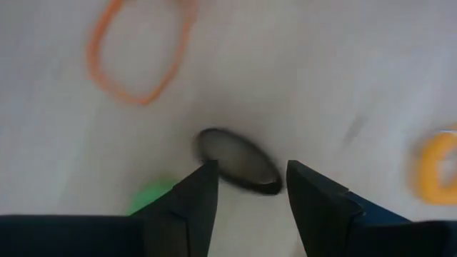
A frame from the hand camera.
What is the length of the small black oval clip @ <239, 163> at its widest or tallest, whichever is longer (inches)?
2.3 inches

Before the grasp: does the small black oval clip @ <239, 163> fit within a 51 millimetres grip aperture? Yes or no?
yes

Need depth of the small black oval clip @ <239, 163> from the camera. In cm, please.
13.8 centimetres

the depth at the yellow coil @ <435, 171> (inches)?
6.0 inches

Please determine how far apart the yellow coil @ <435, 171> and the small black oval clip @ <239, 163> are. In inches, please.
5.2 inches

